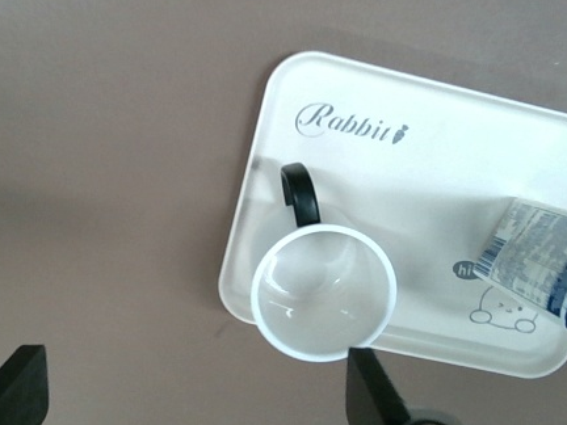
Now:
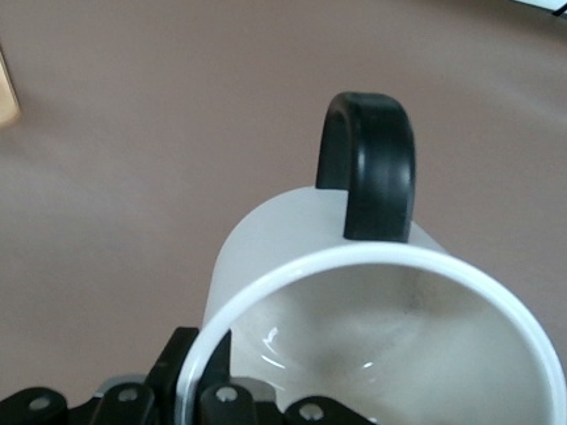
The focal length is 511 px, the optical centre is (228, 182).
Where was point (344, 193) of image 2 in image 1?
moved
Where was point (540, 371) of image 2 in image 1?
moved
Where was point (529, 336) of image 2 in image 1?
moved
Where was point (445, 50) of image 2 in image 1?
out of view
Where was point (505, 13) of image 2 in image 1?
out of view
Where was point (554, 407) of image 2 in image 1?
moved
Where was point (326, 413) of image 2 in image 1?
on the gripper
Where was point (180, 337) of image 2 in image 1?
on the gripper
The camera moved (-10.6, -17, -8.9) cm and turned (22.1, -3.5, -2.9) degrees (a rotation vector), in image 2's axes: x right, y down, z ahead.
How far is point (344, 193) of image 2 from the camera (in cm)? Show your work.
Same point in image 1: it moved, so can't triangulate
Estimated depth ≈ 16.0 cm
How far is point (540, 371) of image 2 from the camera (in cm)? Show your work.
Same point in image 1: it moved, so can't triangulate
Estimated depth ≈ 12.9 cm
